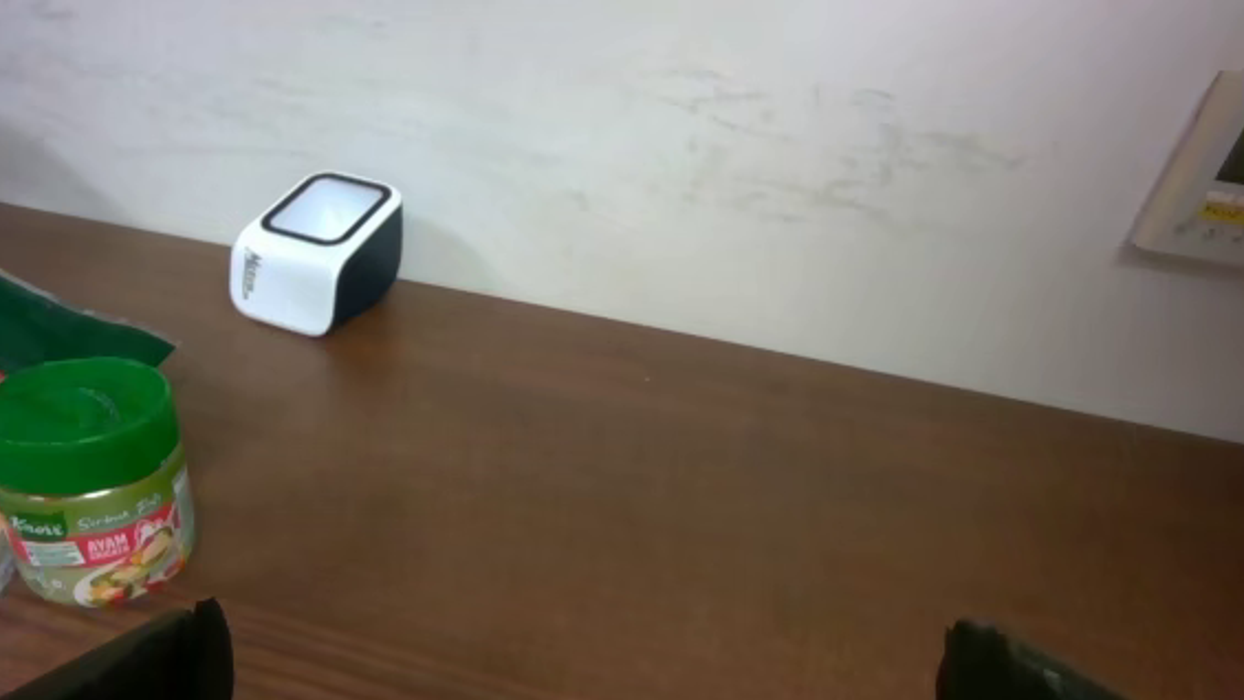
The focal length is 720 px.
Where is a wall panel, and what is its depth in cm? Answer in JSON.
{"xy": [1216, 166], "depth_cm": 50.5}
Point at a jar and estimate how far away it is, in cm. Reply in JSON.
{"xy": [82, 480], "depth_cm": 26.2}
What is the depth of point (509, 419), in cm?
46.8
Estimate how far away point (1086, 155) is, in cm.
51.9
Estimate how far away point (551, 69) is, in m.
0.548
